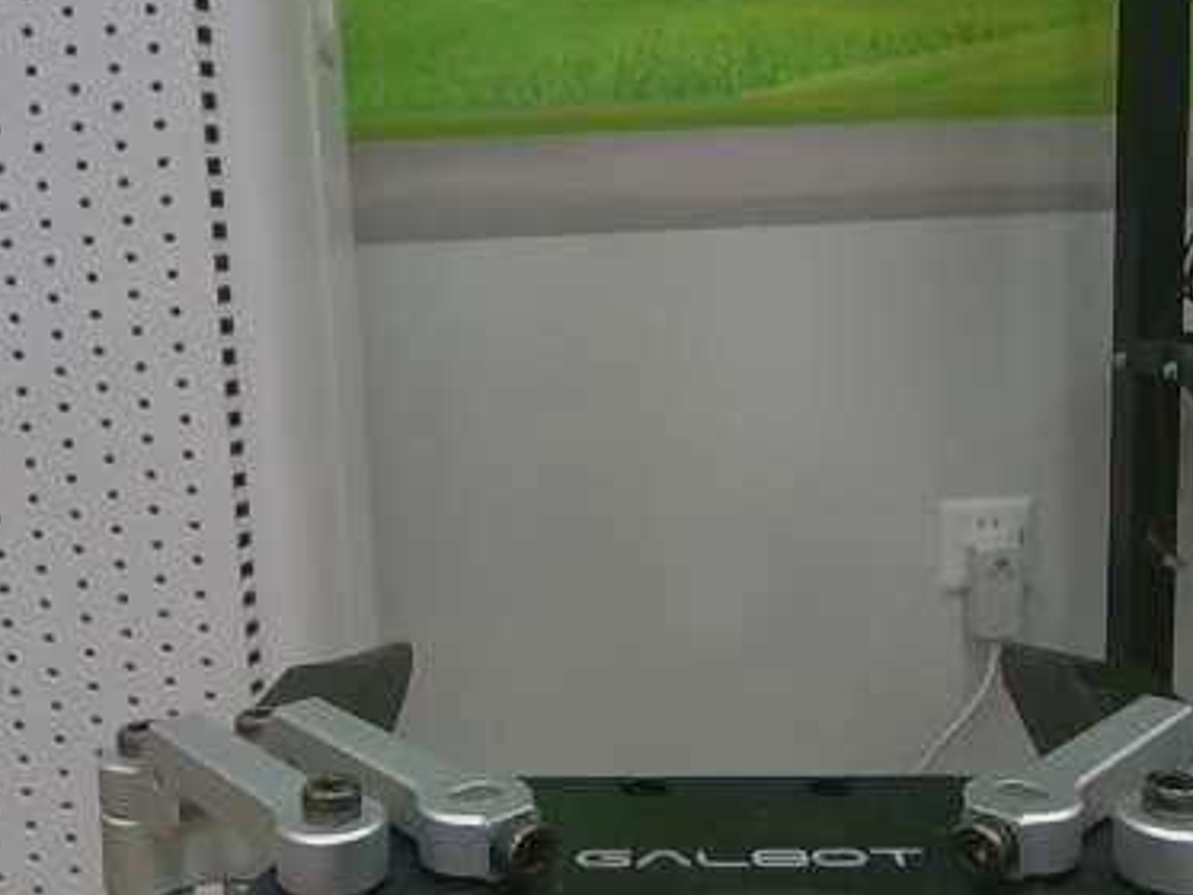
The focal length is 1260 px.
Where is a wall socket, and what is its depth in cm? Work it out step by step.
Pixel: (970, 522)
Edge pixels: (941, 544), (1025, 544)
Span in the image = 1025 − 941 = 84 px
True span ≈ 7.6 cm
Depth = focal length × true span ÷ span in the image = 1260 × 7.6 ÷ 84 = 114.0 cm
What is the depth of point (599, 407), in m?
1.11
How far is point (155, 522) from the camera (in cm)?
56.1
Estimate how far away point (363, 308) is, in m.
1.08
